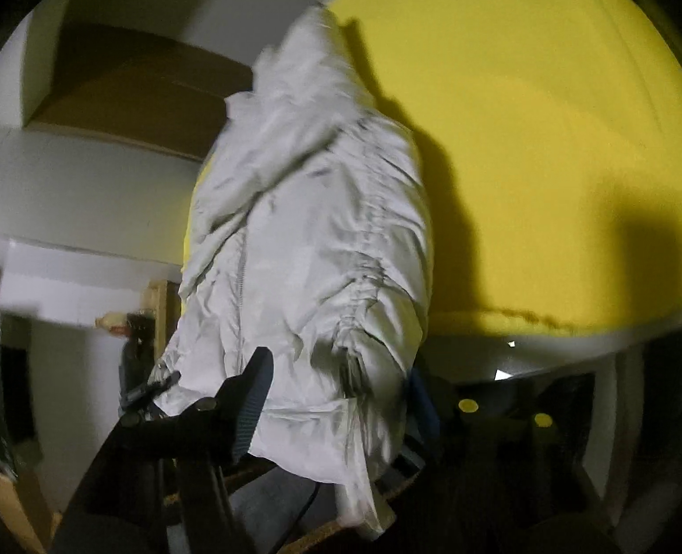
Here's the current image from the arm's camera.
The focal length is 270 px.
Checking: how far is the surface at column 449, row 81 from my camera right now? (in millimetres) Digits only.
152

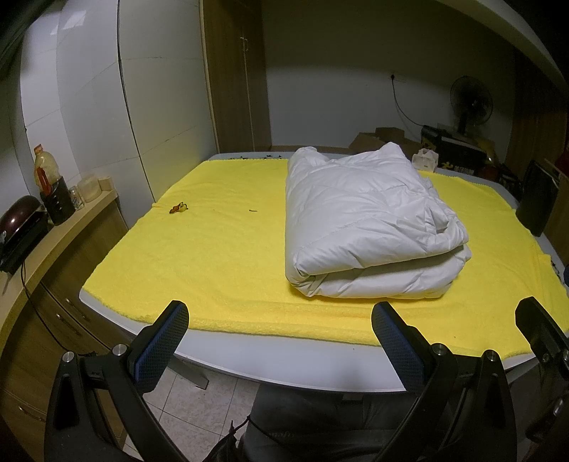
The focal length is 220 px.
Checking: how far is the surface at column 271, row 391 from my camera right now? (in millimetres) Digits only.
332

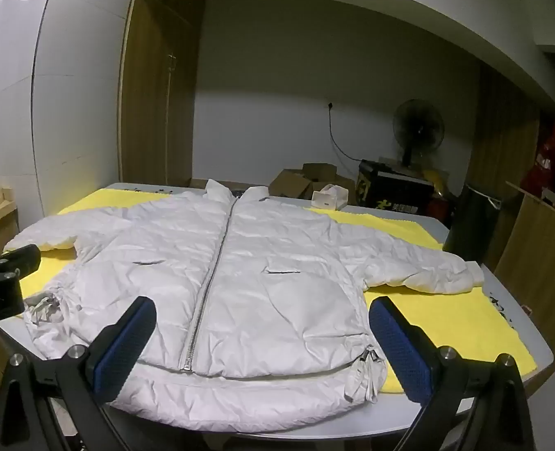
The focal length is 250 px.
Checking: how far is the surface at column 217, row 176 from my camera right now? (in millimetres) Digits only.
2205

